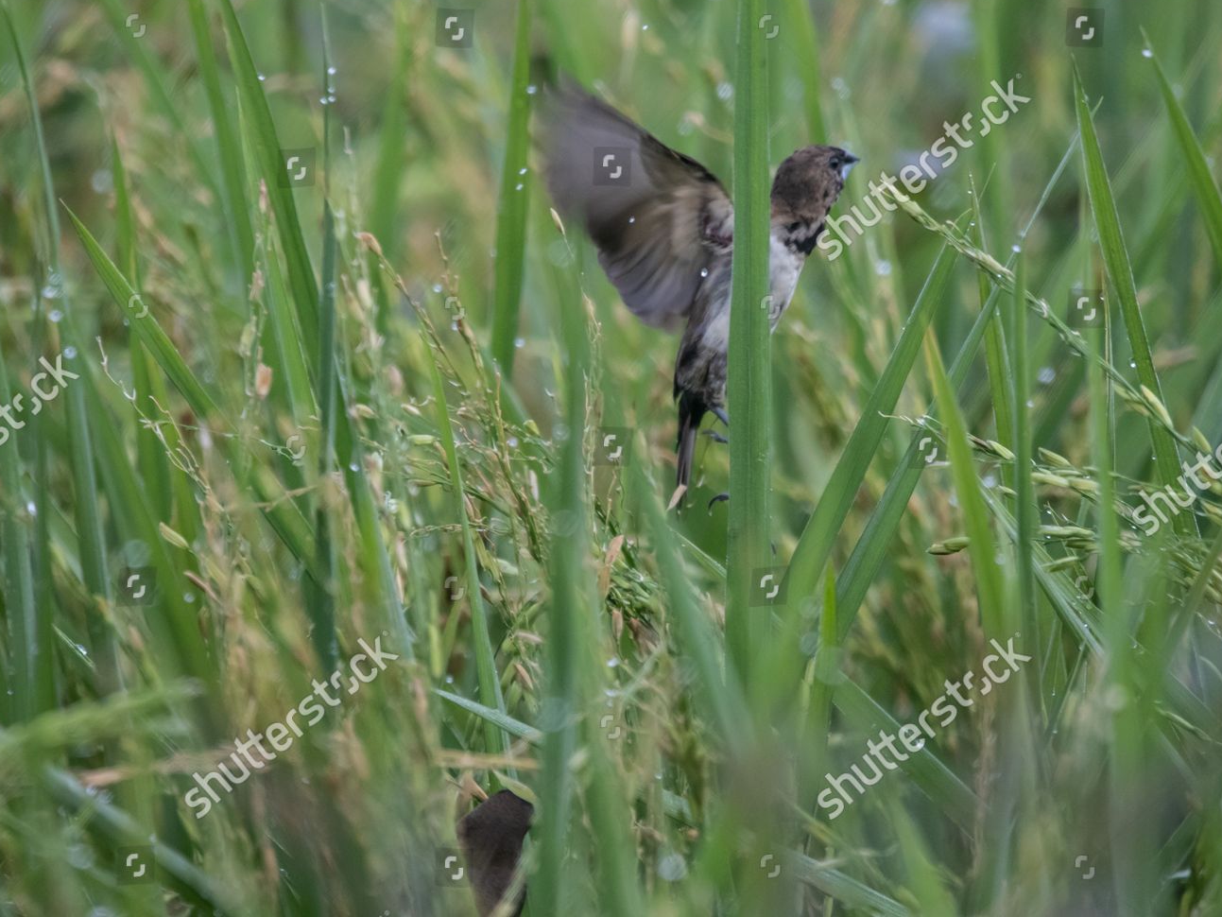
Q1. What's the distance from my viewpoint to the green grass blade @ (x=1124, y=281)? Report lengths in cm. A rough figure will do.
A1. 56 cm.

